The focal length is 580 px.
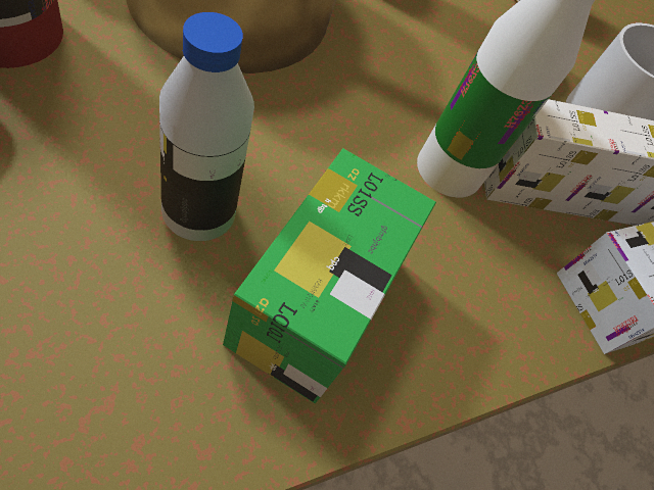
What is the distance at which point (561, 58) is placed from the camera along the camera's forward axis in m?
0.372

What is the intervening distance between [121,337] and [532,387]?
0.942 ft

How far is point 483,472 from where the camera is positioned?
1.277 m

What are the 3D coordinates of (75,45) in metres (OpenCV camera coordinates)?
(-0.214, -0.169, 0.480)

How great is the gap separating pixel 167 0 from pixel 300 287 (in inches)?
11.00

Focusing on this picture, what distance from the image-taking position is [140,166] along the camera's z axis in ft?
1.424

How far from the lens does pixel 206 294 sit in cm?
39.4

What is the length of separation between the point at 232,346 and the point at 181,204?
0.099 metres

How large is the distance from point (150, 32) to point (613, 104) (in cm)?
42.1

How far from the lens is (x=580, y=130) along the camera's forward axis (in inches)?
17.49

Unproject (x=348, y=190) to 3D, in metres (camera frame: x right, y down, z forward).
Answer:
(0.014, -0.035, 0.368)

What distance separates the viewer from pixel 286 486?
1.128 ft

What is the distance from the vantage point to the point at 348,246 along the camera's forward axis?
34.6cm

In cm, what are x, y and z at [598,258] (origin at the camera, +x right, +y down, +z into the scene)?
(20.0, 1.0, 43.3)

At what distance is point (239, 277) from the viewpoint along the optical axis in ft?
1.334

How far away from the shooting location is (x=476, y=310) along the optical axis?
43.9 cm
